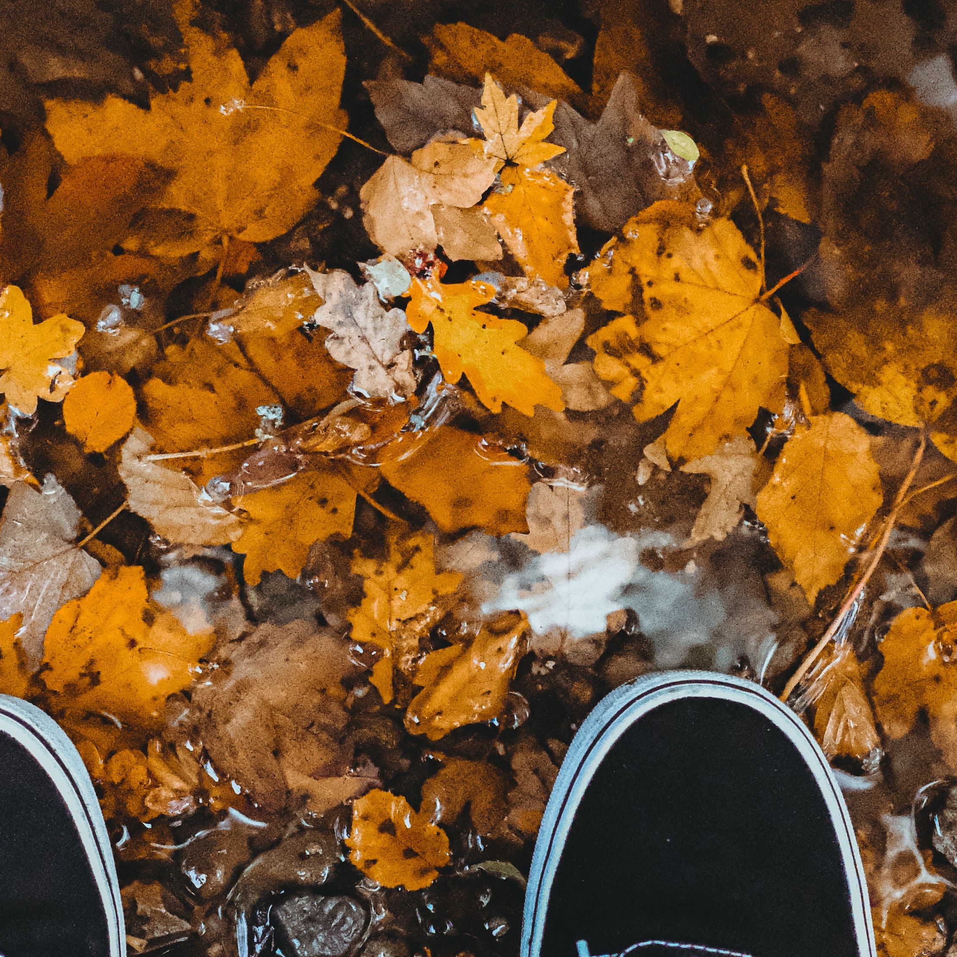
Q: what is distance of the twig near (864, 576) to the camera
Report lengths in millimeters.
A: approx. 447 mm
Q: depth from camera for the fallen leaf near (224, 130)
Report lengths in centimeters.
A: approx. 42.6 cm
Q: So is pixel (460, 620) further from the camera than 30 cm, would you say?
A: yes
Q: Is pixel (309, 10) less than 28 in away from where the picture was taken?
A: yes
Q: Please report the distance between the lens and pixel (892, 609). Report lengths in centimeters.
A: approx. 44.9 cm
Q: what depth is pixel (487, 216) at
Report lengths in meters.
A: approx. 0.429 m
